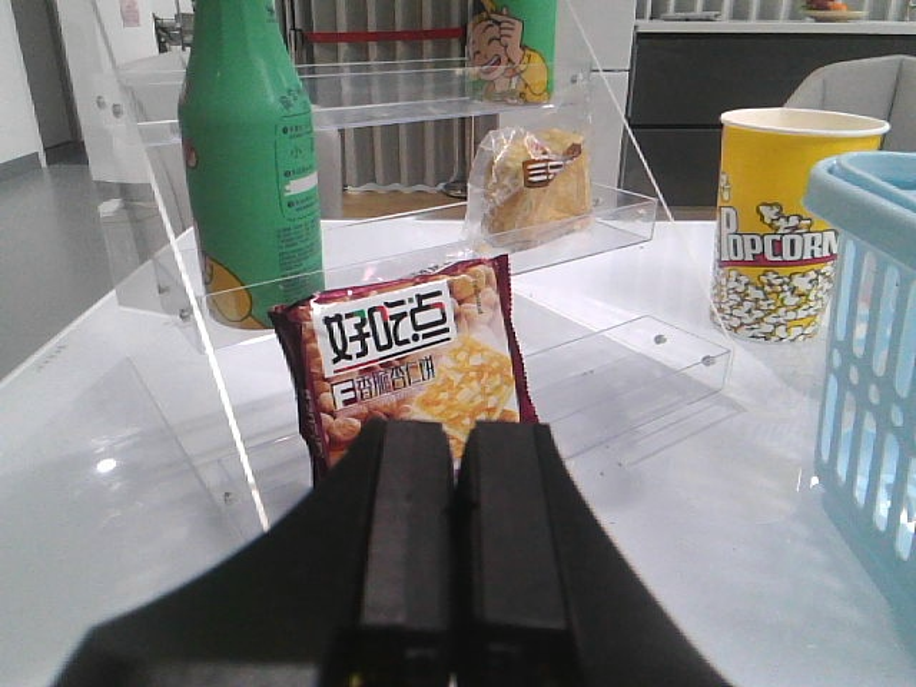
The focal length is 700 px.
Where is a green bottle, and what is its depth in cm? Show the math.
Location: (245, 158)
Opposite edges: (186, 169), (315, 152)
Span in the image = √((315 − 186)² + (169 − 152)²) = 130 px
Actual span ≈ 6.4 cm
Distance from the camera = focal length × actual span ÷ span in the image = 700 × 6.4 ÷ 130 = 34.5 cm
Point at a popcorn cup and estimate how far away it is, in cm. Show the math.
Location: (786, 222)
Opposite edges: (795, 339), (805, 109)
Span in the image = √((805 − 795)² + (339 − 109)²) = 230 px
Actual span ≈ 19.3 cm
Distance from the camera = focal length × actual span ÷ span in the image = 700 × 19.3 ÷ 230 = 58.7 cm
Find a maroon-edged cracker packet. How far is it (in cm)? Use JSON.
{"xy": [412, 361], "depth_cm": 37.0}
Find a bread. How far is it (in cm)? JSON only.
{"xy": [534, 178], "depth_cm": 45.5}
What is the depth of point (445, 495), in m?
0.095
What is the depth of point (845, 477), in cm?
37.2
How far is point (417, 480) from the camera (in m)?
0.097
